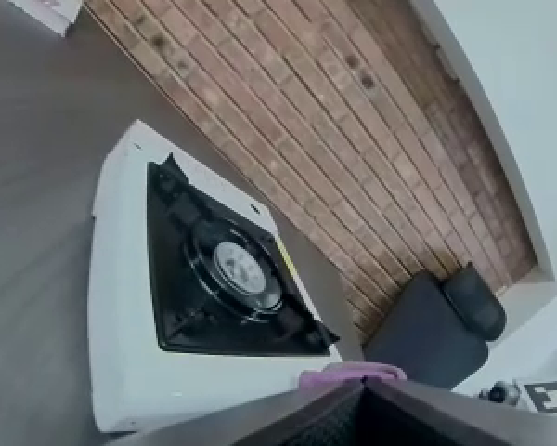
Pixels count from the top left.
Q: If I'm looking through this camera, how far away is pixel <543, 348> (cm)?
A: About 84.2 cm.
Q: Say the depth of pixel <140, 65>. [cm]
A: The camera is 73.3 cm from pixel <140, 65>.
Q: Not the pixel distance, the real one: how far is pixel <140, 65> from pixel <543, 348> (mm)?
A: 1874 mm
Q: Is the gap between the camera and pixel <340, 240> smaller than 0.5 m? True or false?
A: false
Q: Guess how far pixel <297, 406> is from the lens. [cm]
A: I'd say 8.0 cm.
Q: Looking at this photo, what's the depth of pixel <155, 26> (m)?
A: I'd estimate 0.696 m.
